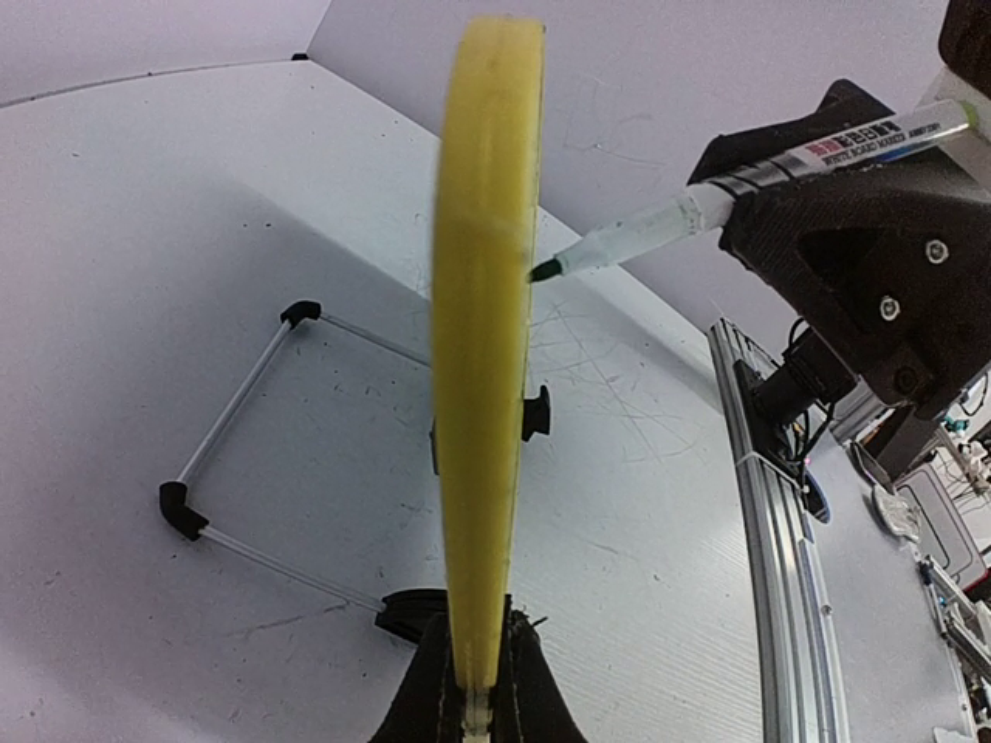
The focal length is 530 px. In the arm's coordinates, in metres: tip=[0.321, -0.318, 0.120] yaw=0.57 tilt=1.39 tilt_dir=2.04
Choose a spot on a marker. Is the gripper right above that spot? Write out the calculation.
Marker: at (700, 209)
Where the gripper would land: (321, 725)
Error right in the picture ≈ 0.005 m
Error up in the picture ≈ 0.051 m
Picture right, in the arm's axes = (cos(yaw), sin(yaw)) = (cos(0.57), sin(0.57)) = (0.842, 0.540)
Picture up, in the arm's axes = (-sin(yaw), cos(yaw)) = (-0.540, 0.842)
Move = error right * picture right + error up * picture up = 0.005 * (0.842, 0.540) + 0.051 * (-0.540, 0.842) = (-0.023, 0.046) m
New position = tip + move = (0.321, -0.318) + (-0.023, 0.046) = (0.298, -0.272) m
Length of the move = sqrt((-0.023)^2 + 0.046^2) = 0.051 m
Lined up (within 0.02 m)? 0.051 >= 0.02, so no
